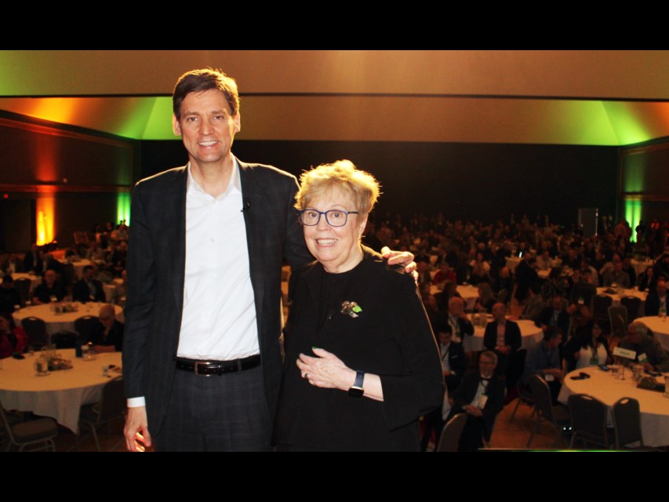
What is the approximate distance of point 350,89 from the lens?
8802 mm

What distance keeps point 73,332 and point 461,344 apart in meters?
4.42

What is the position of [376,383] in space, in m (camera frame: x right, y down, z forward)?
(0.11, 0.35, 1.69)

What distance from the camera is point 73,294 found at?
31.2 ft

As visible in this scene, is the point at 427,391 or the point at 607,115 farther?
the point at 607,115

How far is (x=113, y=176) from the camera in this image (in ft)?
72.9

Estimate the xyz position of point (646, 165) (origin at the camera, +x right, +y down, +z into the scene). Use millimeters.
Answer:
(10379, -2856, 21065)

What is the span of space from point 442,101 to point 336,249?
66.6 ft

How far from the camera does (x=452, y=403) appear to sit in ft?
18.8

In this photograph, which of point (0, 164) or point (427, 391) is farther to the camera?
point (0, 164)

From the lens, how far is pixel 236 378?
1918mm

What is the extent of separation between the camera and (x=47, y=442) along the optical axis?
593 cm

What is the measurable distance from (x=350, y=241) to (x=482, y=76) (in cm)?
760

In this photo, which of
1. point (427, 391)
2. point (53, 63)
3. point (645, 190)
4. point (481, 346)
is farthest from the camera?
point (645, 190)

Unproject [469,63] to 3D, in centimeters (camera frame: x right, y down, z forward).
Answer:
(184, -256, 867)

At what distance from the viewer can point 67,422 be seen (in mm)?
5641

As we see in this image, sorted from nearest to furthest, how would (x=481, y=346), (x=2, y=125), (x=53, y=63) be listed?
(x=481, y=346) < (x=53, y=63) < (x=2, y=125)

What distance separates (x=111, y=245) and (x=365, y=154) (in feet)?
34.3

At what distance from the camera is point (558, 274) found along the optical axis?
11675 millimetres

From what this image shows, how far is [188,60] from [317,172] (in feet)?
27.5

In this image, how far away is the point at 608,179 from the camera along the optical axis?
76.5 feet

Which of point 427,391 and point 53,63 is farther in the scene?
point 53,63

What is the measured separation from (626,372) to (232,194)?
556 centimetres
